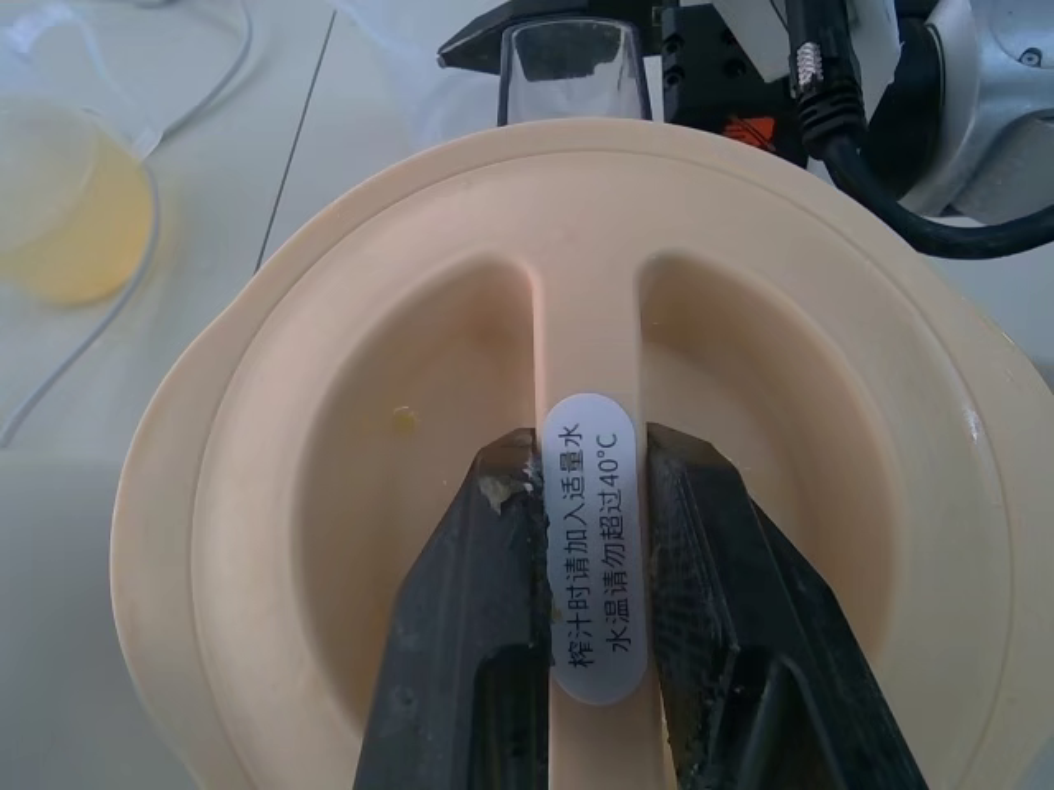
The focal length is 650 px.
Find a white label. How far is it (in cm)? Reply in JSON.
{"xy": [588, 543], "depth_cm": 8.6}
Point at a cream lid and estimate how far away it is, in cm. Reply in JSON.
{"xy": [560, 428], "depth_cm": 9.2}
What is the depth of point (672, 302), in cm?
11.0
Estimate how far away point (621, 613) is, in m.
0.09
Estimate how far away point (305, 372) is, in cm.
10.0
